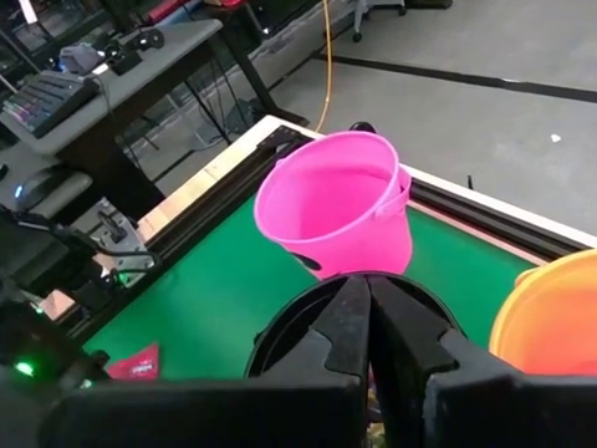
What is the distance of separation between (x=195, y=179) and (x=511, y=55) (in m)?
2.010

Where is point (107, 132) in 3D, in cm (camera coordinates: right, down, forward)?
(-37.9, -18.3, 83.8)

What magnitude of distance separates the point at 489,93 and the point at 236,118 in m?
1.629

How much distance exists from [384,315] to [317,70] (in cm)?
307.5

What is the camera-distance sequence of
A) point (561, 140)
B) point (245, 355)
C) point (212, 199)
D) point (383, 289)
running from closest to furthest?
point (383, 289) → point (245, 355) → point (212, 199) → point (561, 140)

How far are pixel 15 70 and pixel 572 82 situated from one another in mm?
3241

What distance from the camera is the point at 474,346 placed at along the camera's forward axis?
0.065 meters

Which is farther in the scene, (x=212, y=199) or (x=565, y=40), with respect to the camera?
(x=565, y=40)

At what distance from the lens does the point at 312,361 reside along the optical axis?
0.205 feet

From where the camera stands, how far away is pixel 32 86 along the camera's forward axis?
42.52 inches

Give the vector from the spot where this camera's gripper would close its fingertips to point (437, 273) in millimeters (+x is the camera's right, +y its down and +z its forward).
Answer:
(120, 31, 289)

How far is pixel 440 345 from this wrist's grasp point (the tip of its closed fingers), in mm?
42

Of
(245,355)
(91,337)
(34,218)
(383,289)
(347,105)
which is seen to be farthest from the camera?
(347,105)

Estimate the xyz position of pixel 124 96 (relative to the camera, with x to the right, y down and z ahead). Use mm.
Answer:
(-345, -255, 837)

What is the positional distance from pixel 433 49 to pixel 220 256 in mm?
2365

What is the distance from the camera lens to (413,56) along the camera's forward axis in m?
2.473

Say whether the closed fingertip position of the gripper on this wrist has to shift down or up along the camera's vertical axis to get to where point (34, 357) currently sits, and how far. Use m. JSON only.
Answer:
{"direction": "down", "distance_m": 0.064}

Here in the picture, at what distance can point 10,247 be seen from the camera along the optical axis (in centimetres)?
48.9

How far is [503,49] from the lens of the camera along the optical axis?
82.96 inches

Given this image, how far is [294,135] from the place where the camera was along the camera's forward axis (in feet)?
2.194

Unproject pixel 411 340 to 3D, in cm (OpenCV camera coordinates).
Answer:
(2.0, 2.0, 6.8)

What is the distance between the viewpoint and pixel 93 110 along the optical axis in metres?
0.827

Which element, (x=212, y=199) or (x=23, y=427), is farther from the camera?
(x=212, y=199)

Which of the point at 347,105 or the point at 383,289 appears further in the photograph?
the point at 347,105

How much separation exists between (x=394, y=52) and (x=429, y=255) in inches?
99.37

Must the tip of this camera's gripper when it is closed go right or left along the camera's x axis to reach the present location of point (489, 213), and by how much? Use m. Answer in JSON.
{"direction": "right", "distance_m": 0.175}

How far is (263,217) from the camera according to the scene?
0.398m
